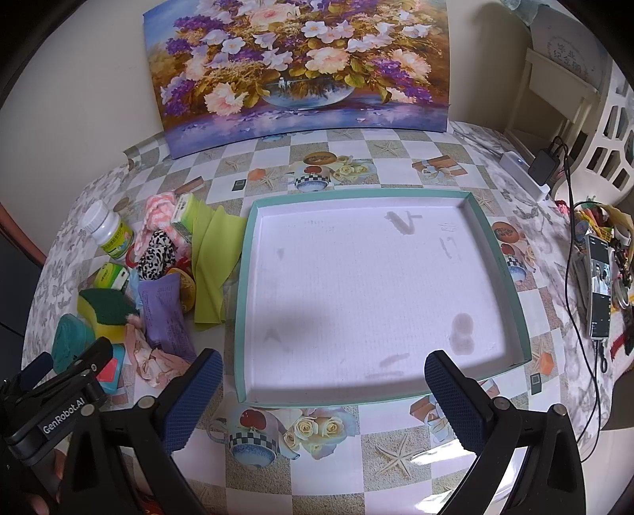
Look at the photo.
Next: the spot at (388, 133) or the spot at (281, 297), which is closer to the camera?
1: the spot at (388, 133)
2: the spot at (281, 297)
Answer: 2: the spot at (281, 297)
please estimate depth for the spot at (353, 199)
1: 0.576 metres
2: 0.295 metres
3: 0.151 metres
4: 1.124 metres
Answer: 2: 0.295 metres
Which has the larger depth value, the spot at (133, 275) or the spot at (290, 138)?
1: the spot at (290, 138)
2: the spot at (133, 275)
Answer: 1: the spot at (290, 138)
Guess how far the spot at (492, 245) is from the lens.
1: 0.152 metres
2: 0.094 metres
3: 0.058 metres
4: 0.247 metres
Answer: 4: 0.247 metres
